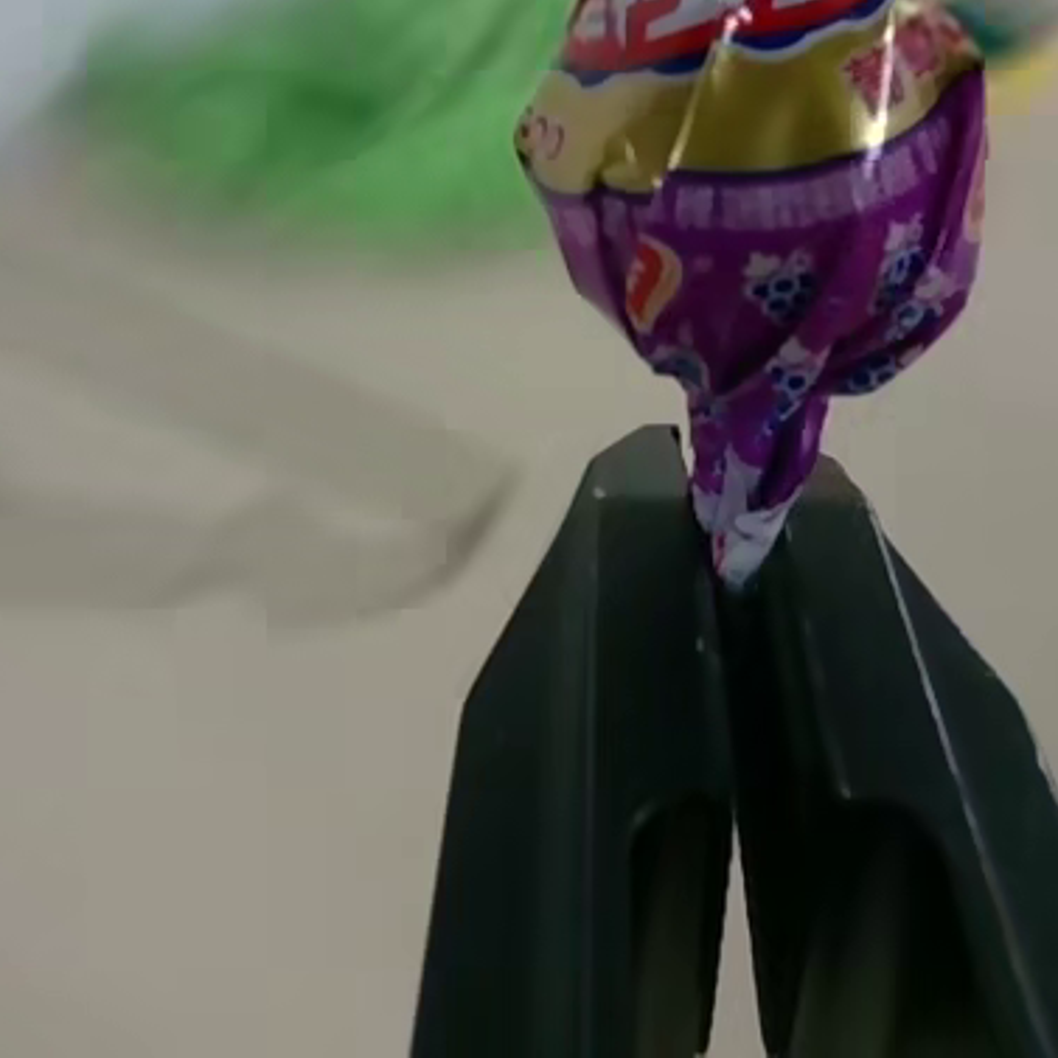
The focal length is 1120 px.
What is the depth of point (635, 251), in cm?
6.9
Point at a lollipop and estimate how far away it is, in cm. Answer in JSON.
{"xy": [753, 133], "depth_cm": 6.6}
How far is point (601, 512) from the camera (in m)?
0.075
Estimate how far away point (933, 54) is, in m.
0.068
